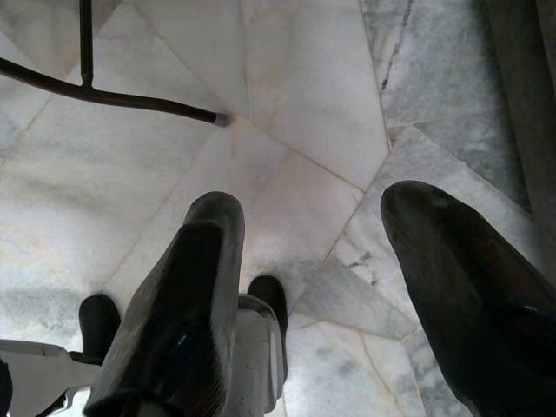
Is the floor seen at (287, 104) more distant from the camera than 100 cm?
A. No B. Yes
A
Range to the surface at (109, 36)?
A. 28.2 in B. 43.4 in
A
